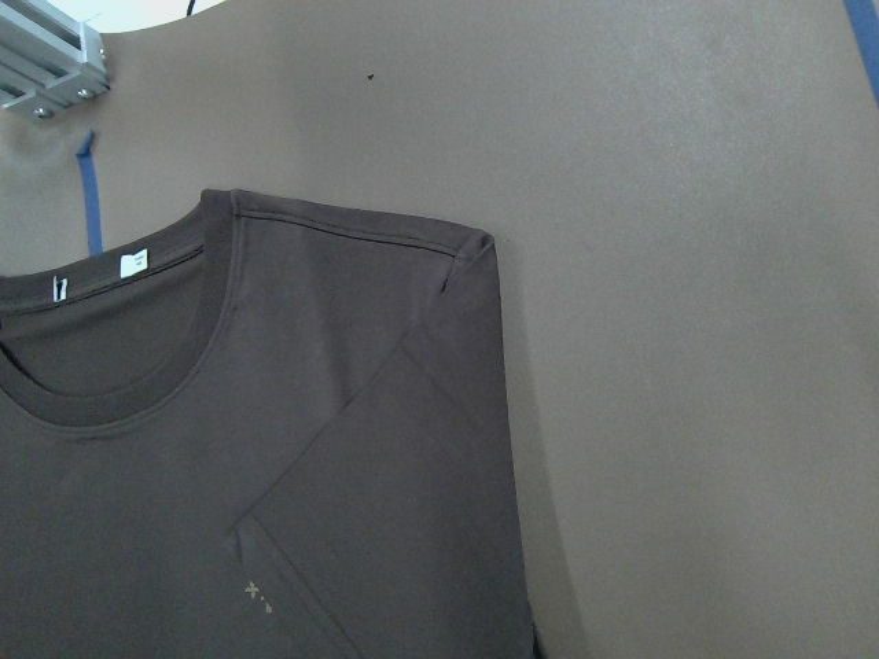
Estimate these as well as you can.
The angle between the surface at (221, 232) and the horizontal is 5 deg.
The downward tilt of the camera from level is 71 deg.
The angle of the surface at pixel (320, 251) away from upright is 90 deg.
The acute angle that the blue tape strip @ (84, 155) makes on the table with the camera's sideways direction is 82 deg.
